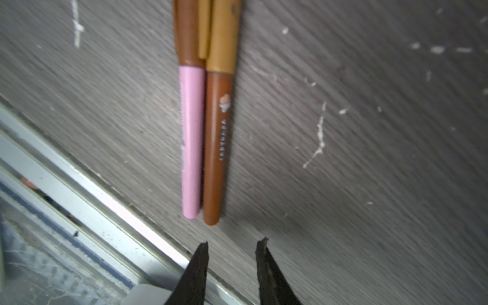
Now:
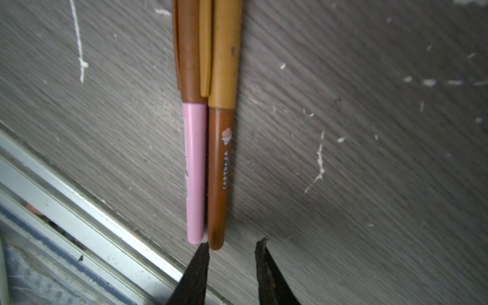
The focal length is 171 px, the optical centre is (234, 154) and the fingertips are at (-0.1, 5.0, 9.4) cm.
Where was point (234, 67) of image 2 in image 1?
[234, 28]
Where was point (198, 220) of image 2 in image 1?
[194, 195]
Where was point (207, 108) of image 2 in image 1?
[205, 73]
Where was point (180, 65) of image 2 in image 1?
[178, 24]
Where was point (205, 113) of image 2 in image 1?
[203, 79]
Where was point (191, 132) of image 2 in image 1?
[188, 99]
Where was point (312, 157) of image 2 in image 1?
[312, 130]
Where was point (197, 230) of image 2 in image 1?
[193, 205]
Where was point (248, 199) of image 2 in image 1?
[245, 174]
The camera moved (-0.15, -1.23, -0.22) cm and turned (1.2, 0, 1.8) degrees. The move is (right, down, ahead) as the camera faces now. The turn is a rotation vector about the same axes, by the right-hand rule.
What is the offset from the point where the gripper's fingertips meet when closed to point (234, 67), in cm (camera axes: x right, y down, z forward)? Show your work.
Same point in image 1: (234, 28)
Lens distortion: small
Corrected for the turn = (234, 28) rotated by (-1.2, 0, -1.8) degrees = (230, 34)
Parallax in y = 34 - 67 = -33 px
Pixels from centre = 34 - 154 = -120 px
Depth = (focal length * move down - pixels from centre * move ahead) / parallax = (171 * (-1.23) - (-120) * (-0.22)) / (-33) = (-210.33 - 26.4) / (-33) = -236.73 / (-33) = 7.2 cm
Right of the camera ≈ 0.0 cm
Down from the camera ≈ -3.4 cm
From the fingertips = (right, down, depth) - fingertips = (0.0, -3.4, 7.2) - (-0.1, 5.0, 9.4) = (0.1, -8.4, -2.2) cm
Between the fingers? no
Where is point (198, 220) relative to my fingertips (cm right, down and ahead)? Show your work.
Same point in image 1: (194, 195)
Lens distortion: small
Corrected for the turn = (194, 195) rotated by (-1.2, 0, -1.8) degrees = (195, 200)
Parallax in y = 200 - 220 = -20 px
Pixels from centre = 200 - 154 = 46 px
Depth = (focal length * move down - pixels from centre * move ahead) / parallax = (171 * (-1.23) - 46 * (-0.22)) / (-20) = (-210.33 - (-10.12)) / (-20) = -200.21 / (-20) = 10.0 cm
Right of the camera ≈ -2.1 cm
Down from the camera ≈ 3.7 cm
From the fingertips = (right, down, depth) - fingertips = (-2.1, 3.7, 10.0) - (-0.1, 5.0, 9.4) = (-2.0, -1.3, 0.6) cm
Between the fingers? maybe
